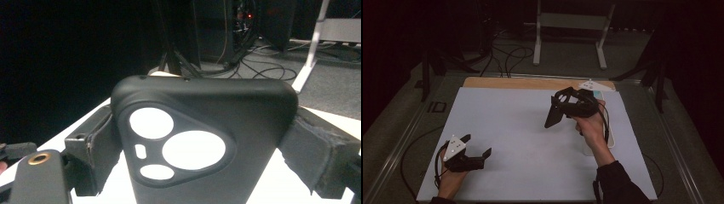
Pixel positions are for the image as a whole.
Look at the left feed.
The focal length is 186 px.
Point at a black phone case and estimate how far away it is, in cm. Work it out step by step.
Location: (200, 149)
Opposite edges: (121, 140), (280, 140)
Size in the image = 280 - 121 = 159 px
Physical size: about 7.0 cm
Distance from the camera = focal length * physical size / size in the image = 186 * 7.0 / 159 = 8.2 cm
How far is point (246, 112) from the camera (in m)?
0.074
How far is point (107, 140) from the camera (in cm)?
7.8
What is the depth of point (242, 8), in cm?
168.8
